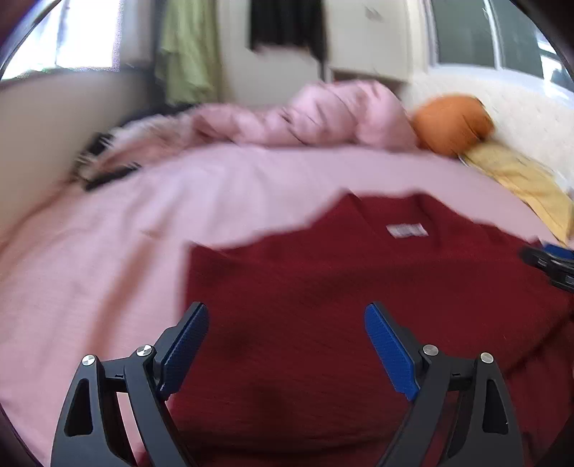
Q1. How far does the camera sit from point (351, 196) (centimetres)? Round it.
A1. Approx. 30 cm.

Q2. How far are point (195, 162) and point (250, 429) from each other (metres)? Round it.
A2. Approx. 0.62 m.

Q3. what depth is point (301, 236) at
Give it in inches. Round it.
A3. Approx. 10 in.

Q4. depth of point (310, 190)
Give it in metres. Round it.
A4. Approx. 0.38 m.

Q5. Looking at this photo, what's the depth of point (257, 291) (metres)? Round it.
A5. Approx. 0.16 m.

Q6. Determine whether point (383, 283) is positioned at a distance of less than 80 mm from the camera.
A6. No.

